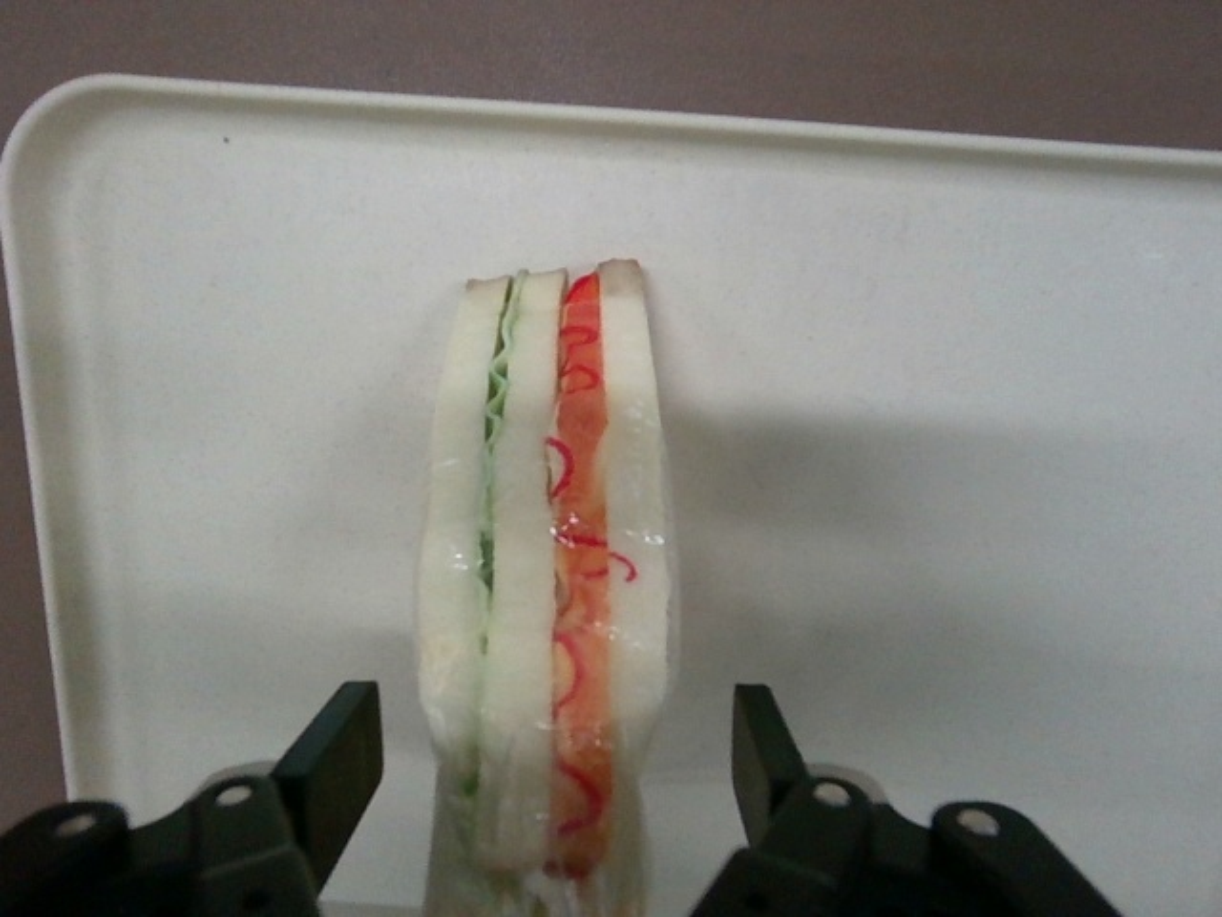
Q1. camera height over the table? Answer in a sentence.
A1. The lens's height over the table is 0.204 metres.

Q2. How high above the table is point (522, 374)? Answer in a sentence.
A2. Point (522, 374) is 0.044 metres above the table.

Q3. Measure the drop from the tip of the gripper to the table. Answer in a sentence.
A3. The tool tip's height over the table is 0.057 metres.

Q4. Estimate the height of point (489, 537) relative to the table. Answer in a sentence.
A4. Relative to the table, the height of point (489, 537) is 0.071 metres.

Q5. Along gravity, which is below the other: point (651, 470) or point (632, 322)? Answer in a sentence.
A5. Of point (651, 470) and point (632, 322), point (632, 322) is lower.

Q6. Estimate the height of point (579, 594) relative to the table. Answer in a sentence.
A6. Relative to the table, the height of point (579, 594) is 0.078 metres.

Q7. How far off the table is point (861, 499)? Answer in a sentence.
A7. Point (861, 499) is 0.000 metres above the table.

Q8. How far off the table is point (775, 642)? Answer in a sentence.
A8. Relative to the table, the height of point (775, 642) is 0.000 metres.

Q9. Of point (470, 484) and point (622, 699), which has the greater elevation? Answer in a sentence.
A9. The one that's higher is point (622, 699).

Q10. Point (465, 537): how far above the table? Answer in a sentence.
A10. Relative to the table, the height of point (465, 537) is 0.070 metres.

